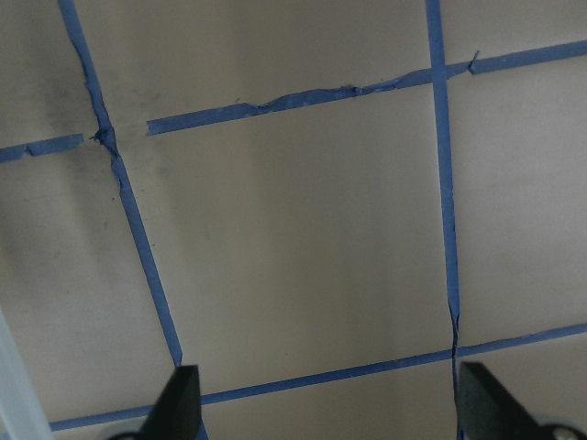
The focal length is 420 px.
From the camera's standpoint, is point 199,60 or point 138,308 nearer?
point 199,60

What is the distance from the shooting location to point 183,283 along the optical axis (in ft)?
1.118

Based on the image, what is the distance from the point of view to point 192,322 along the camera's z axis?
0.353 metres

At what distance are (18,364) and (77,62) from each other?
0.254 metres

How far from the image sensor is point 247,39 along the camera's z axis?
0.940 feet

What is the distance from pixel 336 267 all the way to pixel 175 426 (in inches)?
9.39

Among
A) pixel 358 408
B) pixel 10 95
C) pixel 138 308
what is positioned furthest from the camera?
pixel 358 408

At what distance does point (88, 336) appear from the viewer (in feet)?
1.151

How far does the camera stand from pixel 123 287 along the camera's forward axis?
1.110 feet

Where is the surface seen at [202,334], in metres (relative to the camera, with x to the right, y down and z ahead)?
(-0.082, 0.099, 0.357)

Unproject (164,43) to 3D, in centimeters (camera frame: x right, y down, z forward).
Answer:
(-9.0, -11.7, 28.4)

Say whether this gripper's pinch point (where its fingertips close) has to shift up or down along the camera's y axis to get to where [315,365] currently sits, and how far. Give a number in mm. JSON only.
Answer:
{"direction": "down", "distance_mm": 71}

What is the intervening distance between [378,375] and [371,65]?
264mm

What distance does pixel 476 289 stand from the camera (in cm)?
36.0

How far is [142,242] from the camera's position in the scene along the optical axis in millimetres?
328

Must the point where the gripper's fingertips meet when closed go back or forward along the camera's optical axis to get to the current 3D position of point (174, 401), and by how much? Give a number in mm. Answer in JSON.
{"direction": "back", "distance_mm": 40}

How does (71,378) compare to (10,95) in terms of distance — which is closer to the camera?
(10,95)

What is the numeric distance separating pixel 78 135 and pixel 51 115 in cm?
2.1

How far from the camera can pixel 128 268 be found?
0.334 metres

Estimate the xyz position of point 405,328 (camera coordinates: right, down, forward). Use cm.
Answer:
(9.3, 9.7, 36.8)

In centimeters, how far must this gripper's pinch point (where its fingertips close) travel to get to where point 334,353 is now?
22.1

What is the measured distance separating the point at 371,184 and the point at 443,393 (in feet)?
0.708

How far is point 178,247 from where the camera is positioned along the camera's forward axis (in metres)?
0.331

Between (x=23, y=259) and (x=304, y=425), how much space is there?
280 millimetres

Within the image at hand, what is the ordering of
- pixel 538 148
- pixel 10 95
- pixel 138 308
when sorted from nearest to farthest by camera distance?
1. pixel 10 95
2. pixel 538 148
3. pixel 138 308

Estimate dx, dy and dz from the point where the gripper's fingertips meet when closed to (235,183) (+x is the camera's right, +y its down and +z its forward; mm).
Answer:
(-59, -85, 158)

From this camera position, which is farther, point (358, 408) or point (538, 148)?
point (358, 408)
